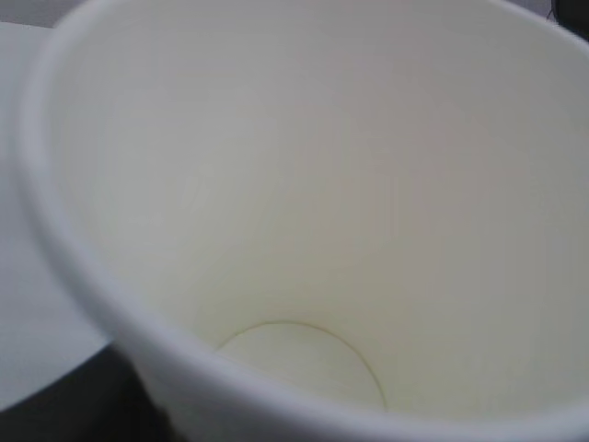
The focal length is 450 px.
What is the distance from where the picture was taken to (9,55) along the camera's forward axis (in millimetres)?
427

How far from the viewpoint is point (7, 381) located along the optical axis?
0.191m

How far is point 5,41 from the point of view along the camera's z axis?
447mm

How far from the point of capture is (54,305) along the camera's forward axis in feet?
0.735

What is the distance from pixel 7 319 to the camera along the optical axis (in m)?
0.212

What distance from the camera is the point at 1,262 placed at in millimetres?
237

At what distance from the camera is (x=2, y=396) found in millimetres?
186

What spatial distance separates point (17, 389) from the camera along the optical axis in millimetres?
189

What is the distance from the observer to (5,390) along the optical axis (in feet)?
0.615
